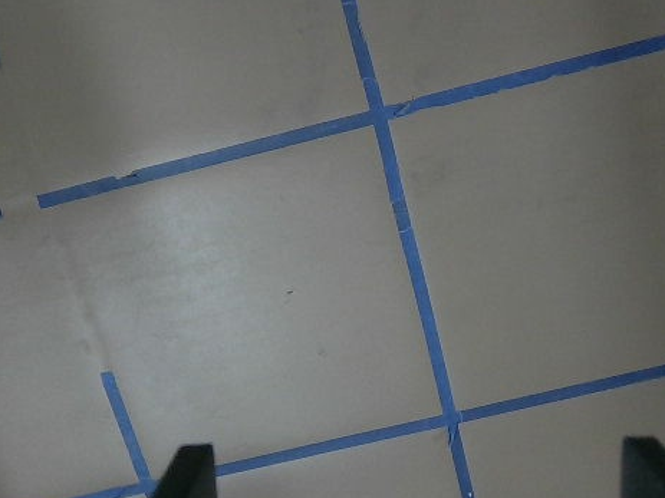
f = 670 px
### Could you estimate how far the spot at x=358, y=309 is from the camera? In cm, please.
49.7

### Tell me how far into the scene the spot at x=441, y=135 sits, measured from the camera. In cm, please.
45.9

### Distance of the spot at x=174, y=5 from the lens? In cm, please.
44.4

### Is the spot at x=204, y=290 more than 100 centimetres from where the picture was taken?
no

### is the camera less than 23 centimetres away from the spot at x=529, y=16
no

